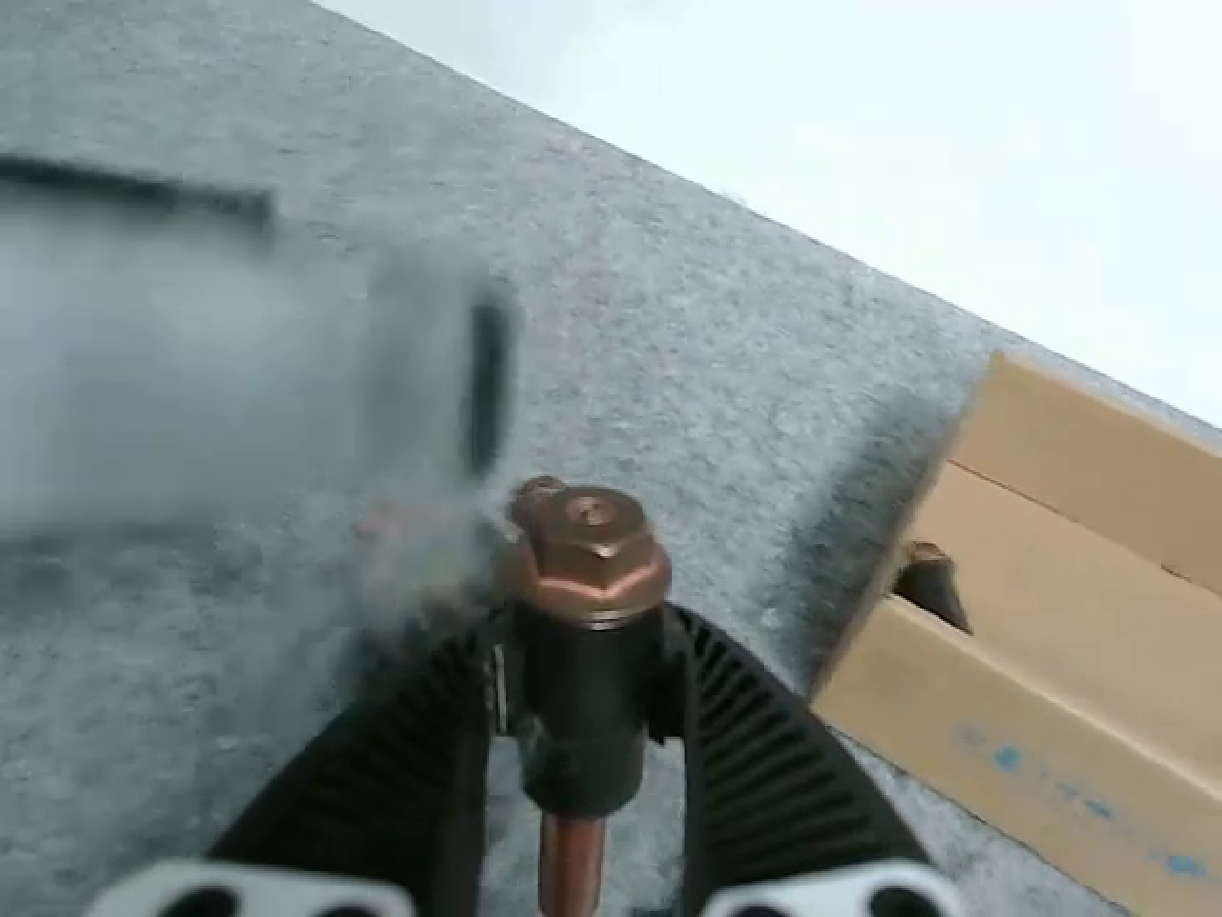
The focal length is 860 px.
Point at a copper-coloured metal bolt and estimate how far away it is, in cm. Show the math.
Pixel: (587, 564)
Edges: (519, 543), (671, 571)
Size in pixels = sqrt((671 - 519)^2 + (571 - 543)^2) = 155 px
True size ≈ 1.9 cm
Depth = focal length * true size / size in pixels = 860 * 1.9 / 155 = 10.5 cm
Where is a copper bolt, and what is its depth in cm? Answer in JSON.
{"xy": [569, 841], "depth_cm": 12.3}
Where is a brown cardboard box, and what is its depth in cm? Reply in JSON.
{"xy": [1066, 721], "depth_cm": 19.6}
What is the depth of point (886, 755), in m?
0.232
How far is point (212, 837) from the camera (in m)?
0.182
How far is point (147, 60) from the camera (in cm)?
43.4
